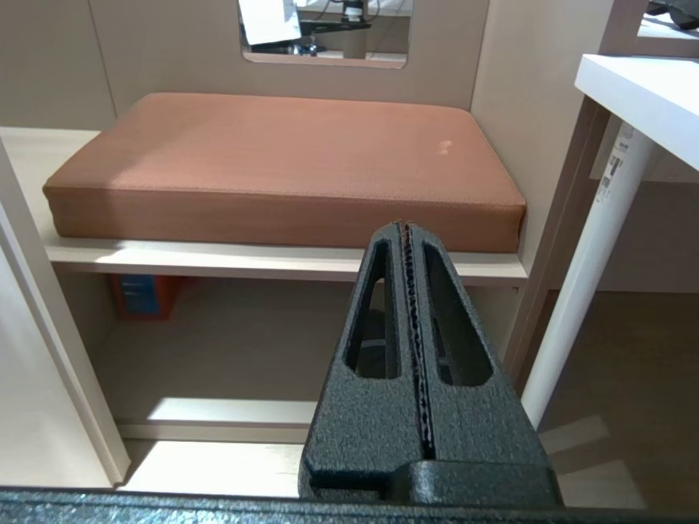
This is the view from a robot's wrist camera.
(1) Which has more distance from the camera: pixel (196, 471) or pixel (31, 387)?
Solution: I'd go with pixel (196, 471).
(2) Which is farther out, pixel (661, 362) or the bench cushion near (285, 164)?
Solution: Pixel (661, 362), by depth.
(3) How far is pixel (225, 346) from me, looking through this camera?
Solution: The depth is 102.1 centimeters.
(4) For pixel (128, 410) and pixel (81, 356), which is farther from the camera?
Solution: Pixel (128, 410) is deeper.
(5) What's the camera depth reading for pixel (677, 287)?
Solution: Its depth is about 134.3 centimeters.
